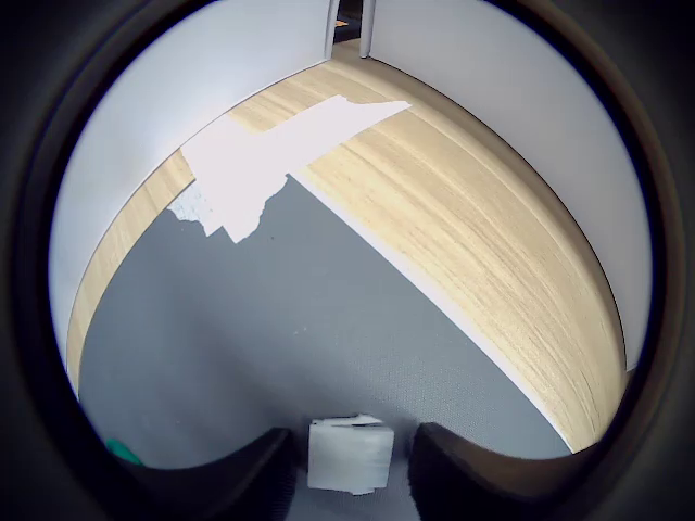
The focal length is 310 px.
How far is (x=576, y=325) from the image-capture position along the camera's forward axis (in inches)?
3.89

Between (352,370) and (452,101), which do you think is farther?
(452,101)

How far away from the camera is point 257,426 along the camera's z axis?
0.08 meters

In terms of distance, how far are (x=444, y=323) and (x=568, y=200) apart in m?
0.10

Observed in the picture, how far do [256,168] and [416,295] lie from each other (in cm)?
7.9

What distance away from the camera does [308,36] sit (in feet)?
0.37

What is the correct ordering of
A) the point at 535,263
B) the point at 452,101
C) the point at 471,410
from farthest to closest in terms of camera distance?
the point at 452,101, the point at 535,263, the point at 471,410

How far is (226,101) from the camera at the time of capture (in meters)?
0.12

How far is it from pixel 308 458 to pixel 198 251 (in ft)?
0.27

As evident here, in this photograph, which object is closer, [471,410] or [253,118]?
[471,410]

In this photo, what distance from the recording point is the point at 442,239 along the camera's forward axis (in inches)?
4.26

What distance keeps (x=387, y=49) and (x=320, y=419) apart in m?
0.19

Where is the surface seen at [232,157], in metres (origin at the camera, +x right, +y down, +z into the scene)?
(-0.052, -0.049, 0.117)

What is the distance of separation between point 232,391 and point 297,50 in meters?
0.17

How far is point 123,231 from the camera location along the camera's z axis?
10.3 centimetres

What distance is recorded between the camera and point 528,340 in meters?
0.10

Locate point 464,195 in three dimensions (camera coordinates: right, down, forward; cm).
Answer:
(4.7, -3.0, 11.6)

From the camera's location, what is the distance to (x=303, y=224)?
0.351 feet

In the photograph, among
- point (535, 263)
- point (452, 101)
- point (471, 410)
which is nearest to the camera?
point (471, 410)

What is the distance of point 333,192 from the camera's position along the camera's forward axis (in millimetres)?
112

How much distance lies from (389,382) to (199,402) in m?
0.07

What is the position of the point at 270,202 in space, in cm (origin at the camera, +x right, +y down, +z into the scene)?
(-3.0, -2.5, 10.9)

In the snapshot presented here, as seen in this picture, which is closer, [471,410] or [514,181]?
[471,410]
